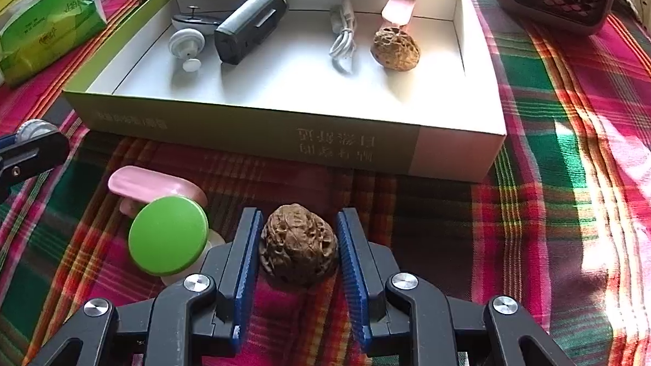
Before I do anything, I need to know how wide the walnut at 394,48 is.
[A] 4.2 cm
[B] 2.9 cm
[B]
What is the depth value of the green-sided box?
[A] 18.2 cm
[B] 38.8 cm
[A]
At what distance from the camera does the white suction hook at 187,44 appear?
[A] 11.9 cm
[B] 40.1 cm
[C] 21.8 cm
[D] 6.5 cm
[C]
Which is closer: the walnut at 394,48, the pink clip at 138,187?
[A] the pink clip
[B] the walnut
[A]
